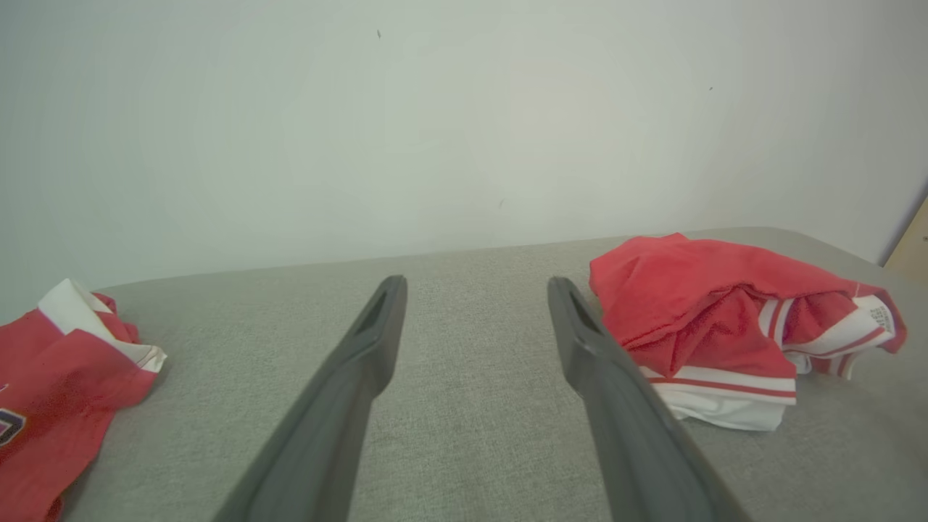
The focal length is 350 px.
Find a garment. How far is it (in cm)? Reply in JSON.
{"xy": [729, 316], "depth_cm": 19.4}
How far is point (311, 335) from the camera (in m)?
0.28
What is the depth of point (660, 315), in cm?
19.5
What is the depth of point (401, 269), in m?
0.38
